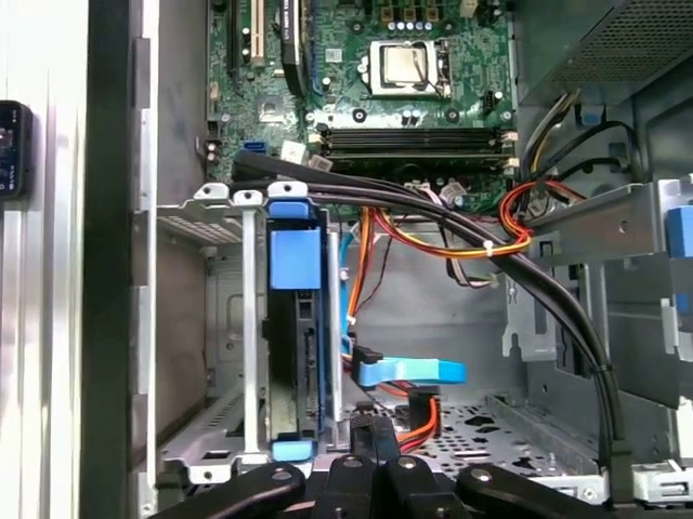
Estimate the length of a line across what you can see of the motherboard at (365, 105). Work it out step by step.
Actual size ≈ 24.3 cm
Edges: (208, 105), (512, 105)
Apparent size = 512 − 208 = 304 px
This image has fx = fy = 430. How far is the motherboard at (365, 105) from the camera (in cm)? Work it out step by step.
Distance = focal length × actual size / apparent size = 430 × 24.3 / 304 = 34.4 cm
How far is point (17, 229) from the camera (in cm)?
34.3
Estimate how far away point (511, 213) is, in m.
0.333
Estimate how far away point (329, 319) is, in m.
0.198
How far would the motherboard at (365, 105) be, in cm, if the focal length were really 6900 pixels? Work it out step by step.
Distance = focal length × actual size / apparent size = 6900 × 24.3 / 304 = 551.5 cm
